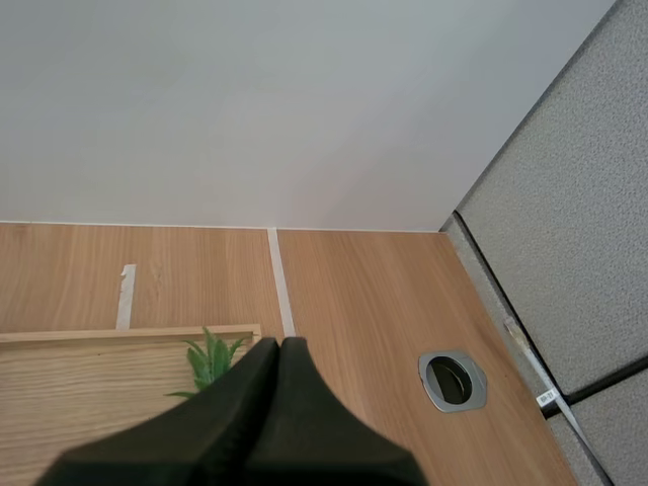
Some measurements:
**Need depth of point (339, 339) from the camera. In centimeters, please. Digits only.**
43.3

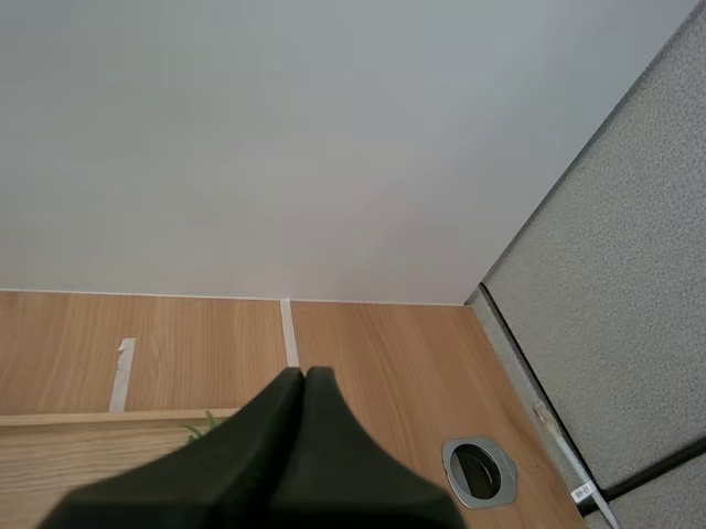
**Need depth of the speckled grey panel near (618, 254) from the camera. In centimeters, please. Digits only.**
40.8

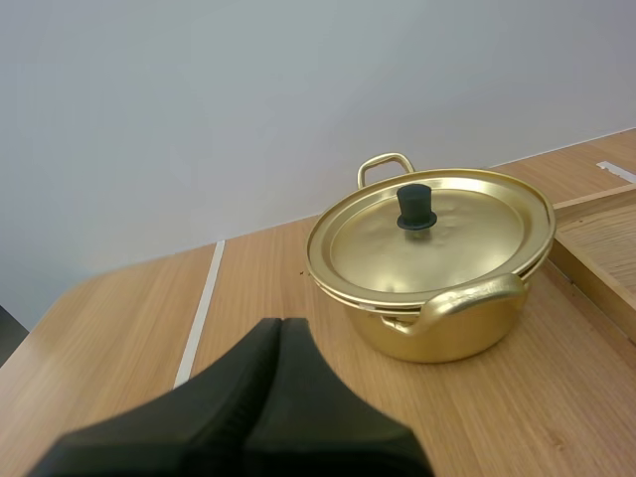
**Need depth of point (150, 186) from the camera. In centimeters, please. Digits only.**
45.8

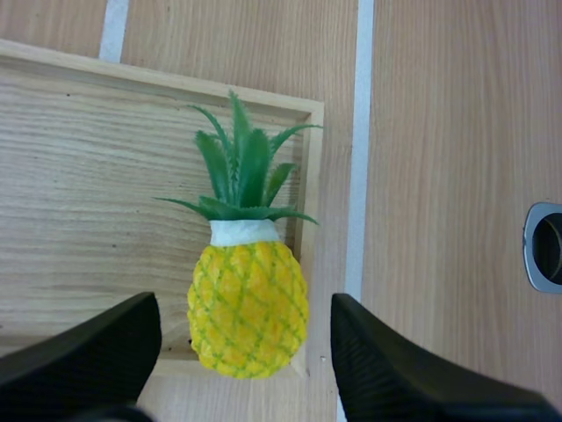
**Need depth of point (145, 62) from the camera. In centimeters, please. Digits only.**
20.8

